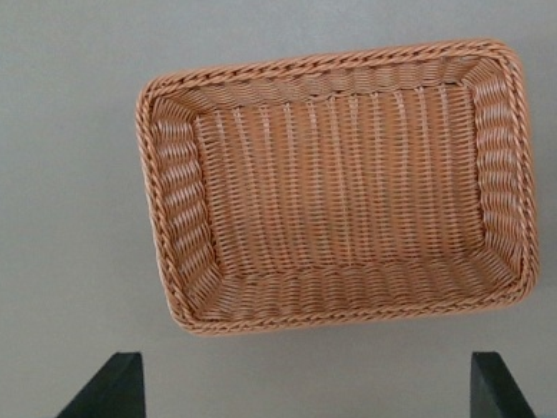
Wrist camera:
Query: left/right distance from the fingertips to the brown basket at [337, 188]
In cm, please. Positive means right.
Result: 0.3
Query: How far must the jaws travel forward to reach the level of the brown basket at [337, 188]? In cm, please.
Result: 38.7
